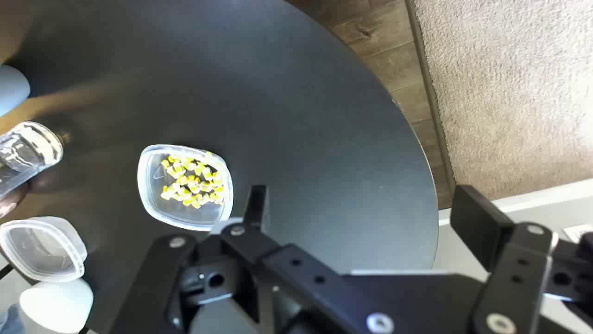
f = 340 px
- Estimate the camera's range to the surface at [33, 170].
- 661 millimetres
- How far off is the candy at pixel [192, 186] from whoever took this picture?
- 682 millimetres
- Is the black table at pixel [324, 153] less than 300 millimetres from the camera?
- no
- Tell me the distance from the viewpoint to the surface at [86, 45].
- 575 millimetres
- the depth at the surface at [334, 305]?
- 74 millimetres
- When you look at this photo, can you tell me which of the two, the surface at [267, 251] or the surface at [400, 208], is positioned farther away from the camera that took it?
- the surface at [400, 208]
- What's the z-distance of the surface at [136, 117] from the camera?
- 629 millimetres
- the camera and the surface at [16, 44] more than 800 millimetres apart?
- no
